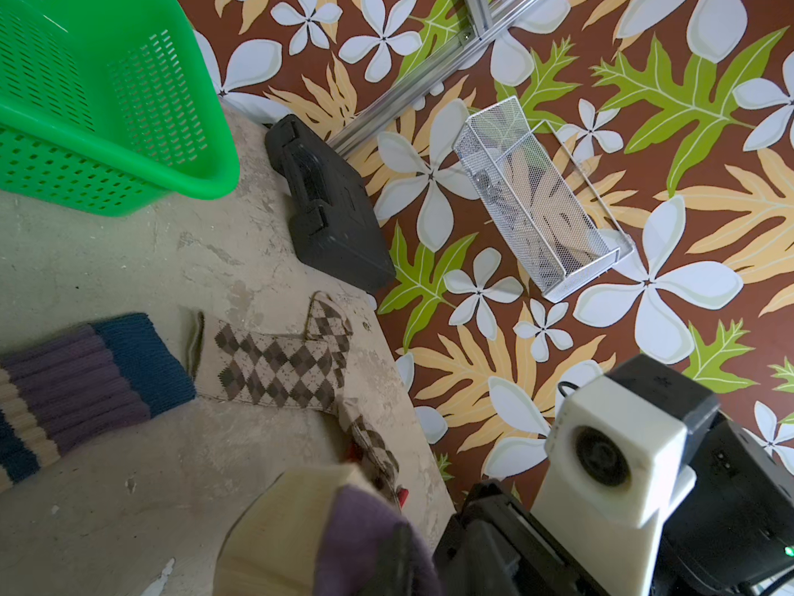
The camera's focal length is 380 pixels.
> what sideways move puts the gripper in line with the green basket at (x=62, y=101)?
0.317 meters left, roughly.
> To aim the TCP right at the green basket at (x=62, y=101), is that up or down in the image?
That's a move up.
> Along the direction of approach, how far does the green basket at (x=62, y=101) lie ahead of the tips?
0.299 meters or so.
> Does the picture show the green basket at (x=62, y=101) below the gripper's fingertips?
No.
